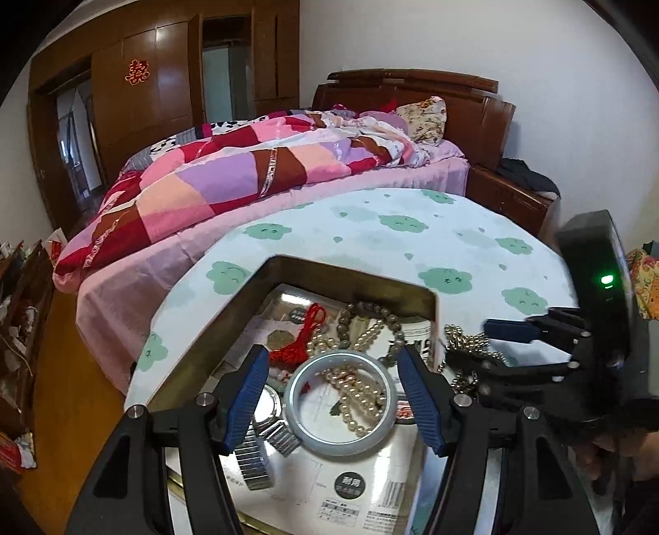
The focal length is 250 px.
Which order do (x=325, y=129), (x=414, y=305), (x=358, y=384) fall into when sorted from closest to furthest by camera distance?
(x=358, y=384), (x=414, y=305), (x=325, y=129)

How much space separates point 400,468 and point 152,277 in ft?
2.350

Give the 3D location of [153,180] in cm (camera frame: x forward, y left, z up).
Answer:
(69.8, 65.2, 37.8)

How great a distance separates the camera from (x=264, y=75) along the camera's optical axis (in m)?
2.235

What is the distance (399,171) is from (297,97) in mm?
2746

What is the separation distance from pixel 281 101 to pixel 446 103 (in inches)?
90.56

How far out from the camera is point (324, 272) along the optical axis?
22.0cm

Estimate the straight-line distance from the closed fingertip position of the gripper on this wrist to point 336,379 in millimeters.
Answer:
51

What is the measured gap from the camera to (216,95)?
261.0cm

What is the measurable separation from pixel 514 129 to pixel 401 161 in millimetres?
959

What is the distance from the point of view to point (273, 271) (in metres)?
0.230

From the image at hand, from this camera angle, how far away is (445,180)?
1.147m

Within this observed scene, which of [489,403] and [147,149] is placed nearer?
[489,403]

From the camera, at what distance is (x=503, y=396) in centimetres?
10.3

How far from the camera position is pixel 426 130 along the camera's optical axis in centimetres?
125.1

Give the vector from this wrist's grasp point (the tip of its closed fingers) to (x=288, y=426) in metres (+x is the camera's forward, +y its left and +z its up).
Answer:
(0.013, 0.028, -0.058)

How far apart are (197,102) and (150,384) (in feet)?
9.974

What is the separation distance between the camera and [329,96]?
2060 mm

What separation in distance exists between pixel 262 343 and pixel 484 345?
0.649ft

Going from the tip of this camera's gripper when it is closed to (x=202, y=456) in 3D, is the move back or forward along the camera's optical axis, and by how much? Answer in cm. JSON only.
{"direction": "back", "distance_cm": 8.1}

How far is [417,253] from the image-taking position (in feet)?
0.985

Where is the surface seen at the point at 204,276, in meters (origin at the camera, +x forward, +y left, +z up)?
(0.253, 0.140, 0.007)

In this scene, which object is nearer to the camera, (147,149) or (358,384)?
(358,384)

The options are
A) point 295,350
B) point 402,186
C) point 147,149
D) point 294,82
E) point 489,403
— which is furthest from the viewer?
point 294,82

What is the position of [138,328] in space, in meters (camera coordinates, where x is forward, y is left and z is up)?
(0.598, 0.589, -0.137)

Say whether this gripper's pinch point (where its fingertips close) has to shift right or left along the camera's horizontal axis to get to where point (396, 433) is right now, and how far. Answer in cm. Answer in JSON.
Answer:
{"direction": "right", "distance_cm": 4.3}

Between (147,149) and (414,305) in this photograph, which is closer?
(414,305)
